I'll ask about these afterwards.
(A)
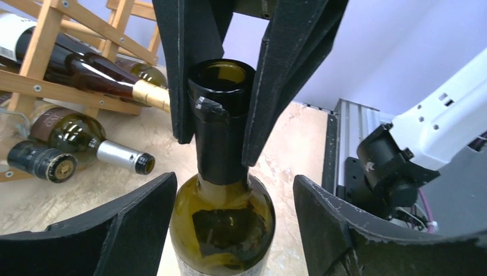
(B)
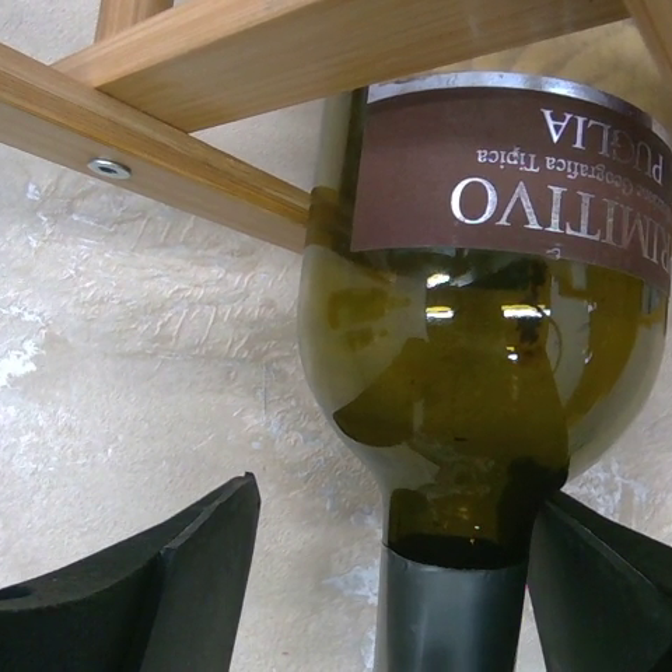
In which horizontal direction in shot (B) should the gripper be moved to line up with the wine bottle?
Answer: Right.
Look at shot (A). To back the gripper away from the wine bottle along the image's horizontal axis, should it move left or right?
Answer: Right.
